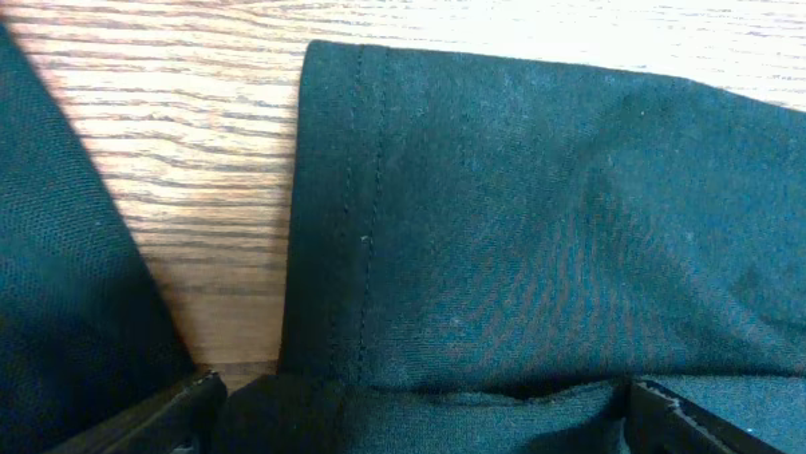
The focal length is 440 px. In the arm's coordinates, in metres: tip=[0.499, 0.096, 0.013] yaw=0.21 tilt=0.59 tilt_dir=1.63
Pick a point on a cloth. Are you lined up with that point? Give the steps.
Cloth: pixel (94, 352)
Going straight down, the gripper lands at: (421, 383)
Offset right in the image ≈ -0.078 m
Offset up in the image ≈ 0.008 m
Image right, in the arm's axes = (cos(yaw), sin(yaw)) = (cos(0.21), sin(0.21)) = (0.978, 0.208)
Image up, in the arm's axes = (-sin(yaw), cos(yaw)) = (-0.208, 0.978)
Move = offset right × image right + offset up × image up = -0.078 × (0.978, 0.208) + 0.008 × (-0.208, 0.978) = (-0.078, -0.008) m
Goal = tip + move = (0.499, 0.096) + (-0.078, -0.008) = (0.421, 0.088) m
Distance to move = √((-0.078)² + (-0.008)²) = 0.078 m
Lined up (within 0.02 m)? 0.078 ≥ 0.02, so no
